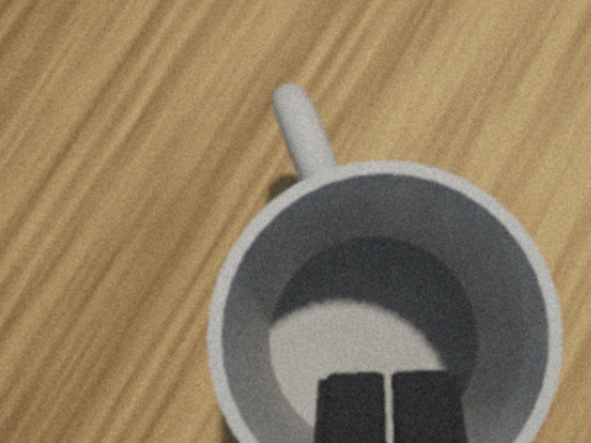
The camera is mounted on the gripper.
- Taking depth into account, what's the distance between pixel (149, 68) and pixel (93, 115), in centimeters?
= 2.6
- Estimate the distance that separates the mug near (379, 304) and pixel (136, 358). Report lengths in centimeters.
= 8.7
- Please verify whether the lens is less than 20 cm from pixel (413, 83).
= Nope.
- If you stretched a string from pixel (309, 24) straight to pixel (459, 33), how long would it be, in centimeters?
= 5.7
- Is the gap between the camera and the mug near (379, 304) smaller than 50 cm?
= Yep.
- I'd like the distance from the camera to pixel (459, 33). Report lengths in centimeters.
= 24.9
